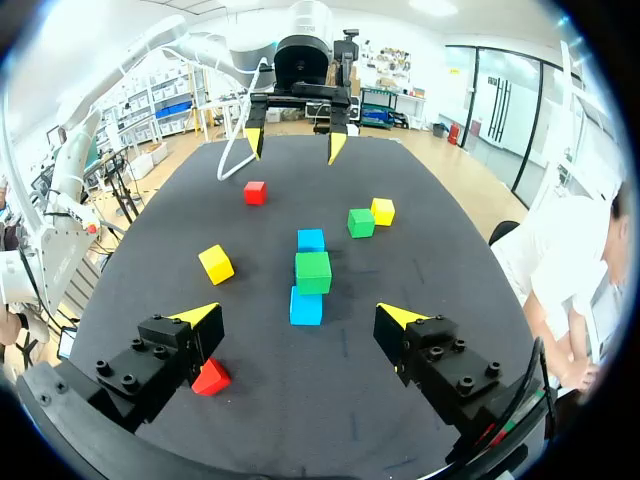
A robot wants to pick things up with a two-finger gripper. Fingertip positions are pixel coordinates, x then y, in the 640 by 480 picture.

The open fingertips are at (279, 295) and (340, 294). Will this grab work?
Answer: Yes

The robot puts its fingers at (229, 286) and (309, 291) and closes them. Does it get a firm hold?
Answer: No

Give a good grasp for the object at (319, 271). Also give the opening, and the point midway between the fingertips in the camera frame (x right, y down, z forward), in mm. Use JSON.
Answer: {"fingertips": [[280, 289], [340, 291]], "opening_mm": 58, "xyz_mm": [4, 57, 199]}

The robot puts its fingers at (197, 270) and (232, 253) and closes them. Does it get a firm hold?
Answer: Yes

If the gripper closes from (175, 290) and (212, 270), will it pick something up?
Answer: No

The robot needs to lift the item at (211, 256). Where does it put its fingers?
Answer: [[201, 278], [235, 259]]

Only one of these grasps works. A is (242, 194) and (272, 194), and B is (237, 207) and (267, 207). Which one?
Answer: A

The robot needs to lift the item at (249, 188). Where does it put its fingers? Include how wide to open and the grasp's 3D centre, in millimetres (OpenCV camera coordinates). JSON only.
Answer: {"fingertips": [[242, 196], [271, 196]], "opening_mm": 53, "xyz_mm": [-86, -62, 358]}

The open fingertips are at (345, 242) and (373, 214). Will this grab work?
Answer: No

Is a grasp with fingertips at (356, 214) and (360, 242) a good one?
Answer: Yes

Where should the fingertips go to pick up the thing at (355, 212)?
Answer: [[342, 228], [376, 226]]

